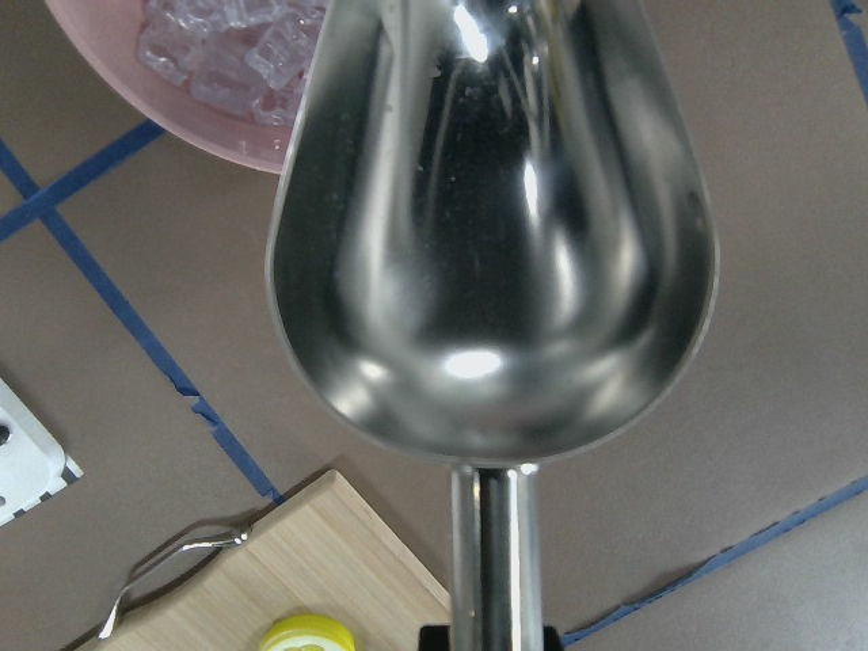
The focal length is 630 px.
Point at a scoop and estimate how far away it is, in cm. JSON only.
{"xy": [492, 250], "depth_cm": 11.2}
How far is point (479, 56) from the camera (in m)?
0.118
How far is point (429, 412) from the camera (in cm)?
11.1
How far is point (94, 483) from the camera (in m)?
0.363
